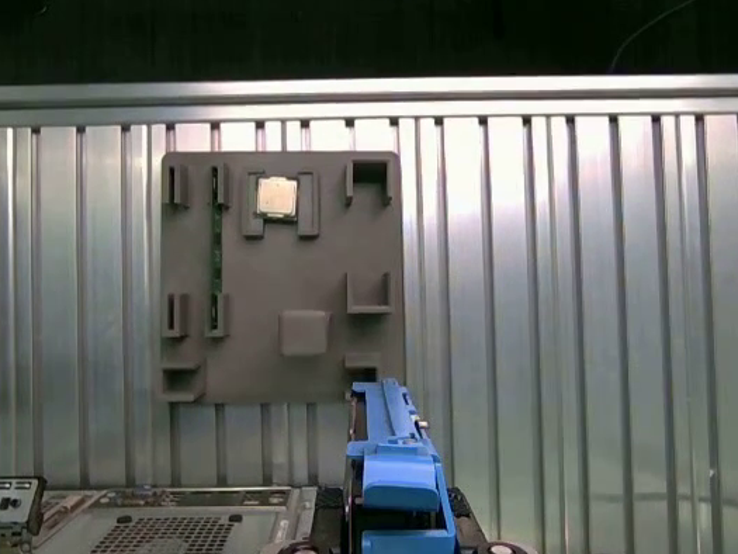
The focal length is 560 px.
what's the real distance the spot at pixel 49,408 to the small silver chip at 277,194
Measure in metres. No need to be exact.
My estimate is 0.27 m.

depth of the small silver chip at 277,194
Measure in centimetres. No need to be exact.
Estimated at 47 cm.

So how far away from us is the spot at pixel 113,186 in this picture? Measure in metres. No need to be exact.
I'd estimate 0.48 m.

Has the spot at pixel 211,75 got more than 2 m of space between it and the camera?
Nope.

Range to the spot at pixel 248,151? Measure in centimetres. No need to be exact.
About 48 cm from the camera.

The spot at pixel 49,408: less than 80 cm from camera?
Yep.

